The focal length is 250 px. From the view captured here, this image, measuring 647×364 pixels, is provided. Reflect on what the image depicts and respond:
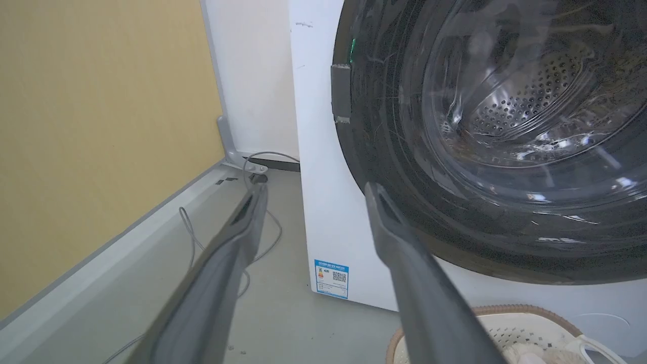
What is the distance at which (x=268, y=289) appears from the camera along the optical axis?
594 mm

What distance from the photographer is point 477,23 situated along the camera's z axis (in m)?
0.252

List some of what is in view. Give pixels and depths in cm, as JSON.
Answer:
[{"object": "yellow wall", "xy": [100, 127], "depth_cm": 57.3}, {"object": "door", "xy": [383, 151], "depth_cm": 29.6}]

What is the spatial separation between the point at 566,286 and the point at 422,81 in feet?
1.234

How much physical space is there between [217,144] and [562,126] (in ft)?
3.234

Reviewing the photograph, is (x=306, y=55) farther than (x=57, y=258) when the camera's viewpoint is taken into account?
No

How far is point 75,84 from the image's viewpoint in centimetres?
50.4

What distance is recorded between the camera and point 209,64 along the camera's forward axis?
0.851 metres

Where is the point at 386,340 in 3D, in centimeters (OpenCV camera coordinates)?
(12.7, 32.3, 47.6)

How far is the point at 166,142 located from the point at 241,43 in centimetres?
40.1

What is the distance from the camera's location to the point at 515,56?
26.9 cm

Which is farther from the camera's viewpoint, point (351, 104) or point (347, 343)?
point (347, 343)

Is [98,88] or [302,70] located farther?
[98,88]

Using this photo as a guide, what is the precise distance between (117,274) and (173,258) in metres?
0.145

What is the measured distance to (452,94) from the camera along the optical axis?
29.3cm

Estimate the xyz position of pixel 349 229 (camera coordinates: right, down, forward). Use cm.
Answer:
(4.6, 9.0, 41.2)

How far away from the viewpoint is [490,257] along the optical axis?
1.078ft

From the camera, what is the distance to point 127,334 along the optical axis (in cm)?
51.4
